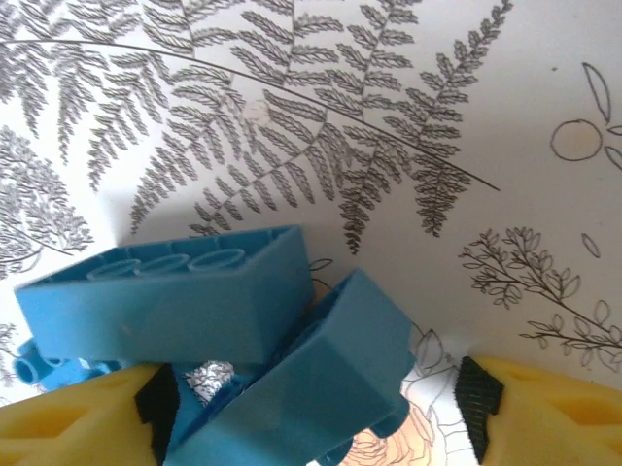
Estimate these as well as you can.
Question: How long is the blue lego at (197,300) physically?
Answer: close to 2.7 inches

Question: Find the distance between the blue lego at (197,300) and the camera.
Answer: I'd say 2.9 inches.

